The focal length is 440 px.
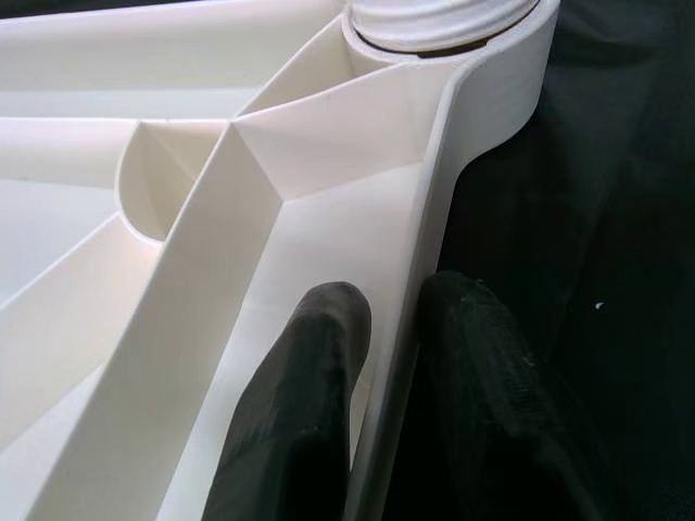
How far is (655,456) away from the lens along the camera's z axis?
0.087 m

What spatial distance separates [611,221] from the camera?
11.8cm

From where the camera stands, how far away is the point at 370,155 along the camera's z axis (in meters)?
0.145

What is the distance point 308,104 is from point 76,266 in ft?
0.287

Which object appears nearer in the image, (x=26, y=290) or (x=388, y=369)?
(x=388, y=369)

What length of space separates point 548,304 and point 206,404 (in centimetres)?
9.7

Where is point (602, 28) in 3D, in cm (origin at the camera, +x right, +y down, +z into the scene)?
(8.9, -8.2, 15.6)

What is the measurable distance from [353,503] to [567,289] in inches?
2.95

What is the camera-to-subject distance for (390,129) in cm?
13.5

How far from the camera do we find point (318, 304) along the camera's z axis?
0.079 m

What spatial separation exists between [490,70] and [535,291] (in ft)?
0.196

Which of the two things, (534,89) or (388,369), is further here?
(534,89)

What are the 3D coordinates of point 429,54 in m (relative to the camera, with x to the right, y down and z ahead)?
(0.023, -0.059, 0.125)

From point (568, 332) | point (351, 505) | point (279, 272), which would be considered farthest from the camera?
point (279, 272)

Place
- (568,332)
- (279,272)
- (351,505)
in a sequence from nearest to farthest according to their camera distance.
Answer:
(351,505)
(568,332)
(279,272)

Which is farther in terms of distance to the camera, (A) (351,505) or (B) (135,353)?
(B) (135,353)

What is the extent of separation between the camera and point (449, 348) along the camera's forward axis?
0.072 m

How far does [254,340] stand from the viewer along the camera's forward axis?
0.438ft

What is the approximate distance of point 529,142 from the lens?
0.139 meters

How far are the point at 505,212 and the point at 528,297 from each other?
2.8 cm

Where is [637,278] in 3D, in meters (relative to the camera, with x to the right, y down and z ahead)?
(0.071, 0.004, 0.108)

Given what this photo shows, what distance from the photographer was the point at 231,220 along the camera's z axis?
0.141 meters

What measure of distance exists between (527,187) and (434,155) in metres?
0.038
